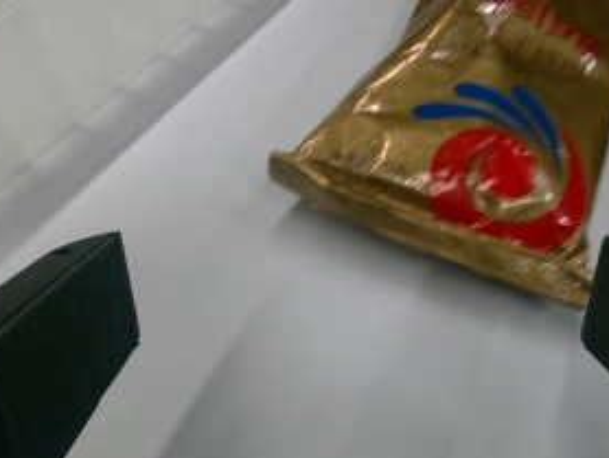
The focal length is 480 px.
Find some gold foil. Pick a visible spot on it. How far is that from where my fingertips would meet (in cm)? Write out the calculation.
Where the fingertips would meet: pixel (369, 271), depth ≈ 11.2 cm
Gold foil: pixel (454, 156), depth ≈ 13.8 cm
Forward = object depth - fingertip depth = 13.8 - 11.2 = 2.6 cm
Right of the fingertips ≈ 2.7 cm
Down from the fingertips ≈ -3.3 cm
Straight-line distance = sqrt(forward^2 + right^2 + down^2) = sqrt(2.6^2 + 2.7^2 + (-3.3)^2) = 5.0 cm
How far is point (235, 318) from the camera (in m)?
0.14
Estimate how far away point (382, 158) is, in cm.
13.9
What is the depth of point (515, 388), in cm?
12.6
